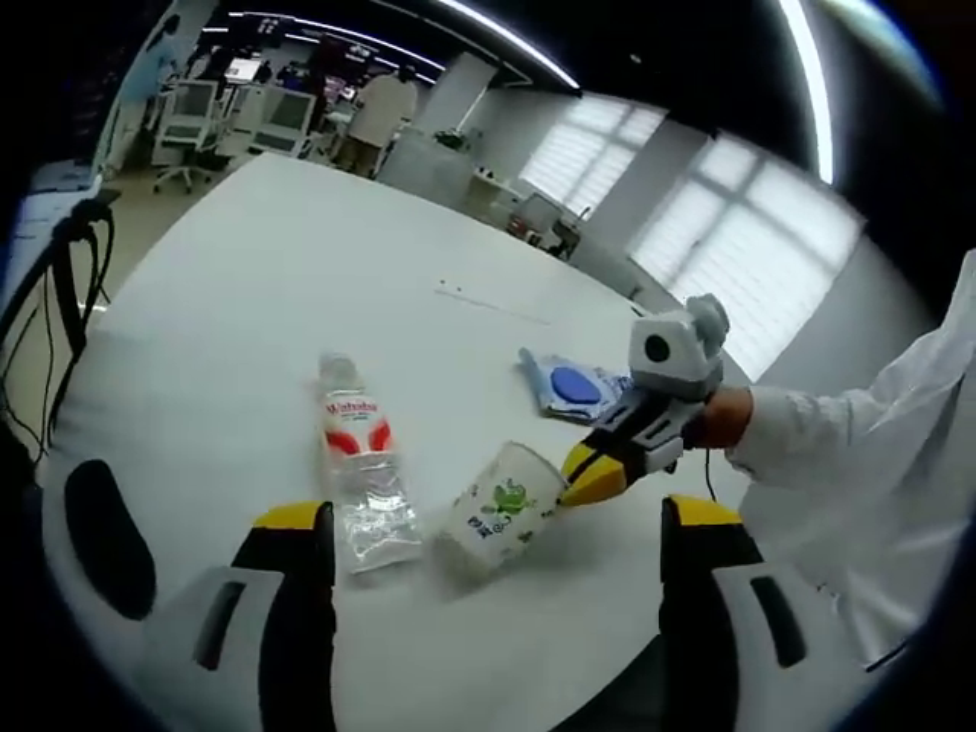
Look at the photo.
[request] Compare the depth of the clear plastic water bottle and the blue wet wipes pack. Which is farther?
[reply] the blue wet wipes pack
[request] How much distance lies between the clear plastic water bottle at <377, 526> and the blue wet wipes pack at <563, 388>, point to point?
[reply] ~35.0 centimeters
